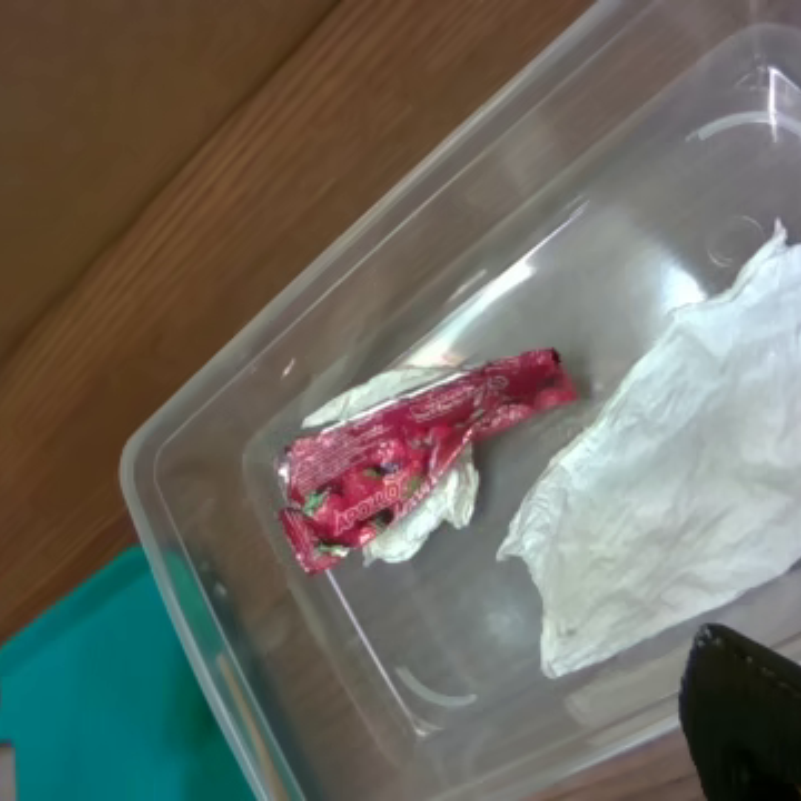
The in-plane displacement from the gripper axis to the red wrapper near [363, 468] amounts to 1cm right and 9cm down.
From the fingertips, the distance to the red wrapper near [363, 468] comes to 22cm.
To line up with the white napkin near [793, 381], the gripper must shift right.
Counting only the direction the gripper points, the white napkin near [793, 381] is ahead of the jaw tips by 17cm.
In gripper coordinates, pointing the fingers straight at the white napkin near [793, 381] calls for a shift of 17cm right and 3cm down.
